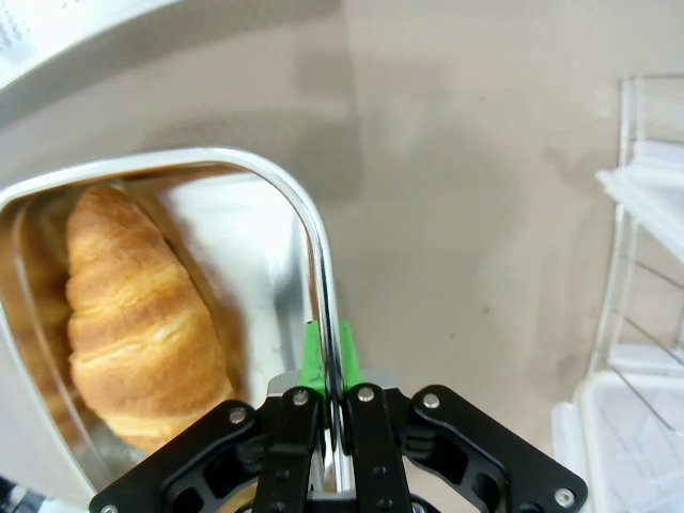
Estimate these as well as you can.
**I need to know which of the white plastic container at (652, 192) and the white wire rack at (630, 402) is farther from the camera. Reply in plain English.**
The white wire rack is further.

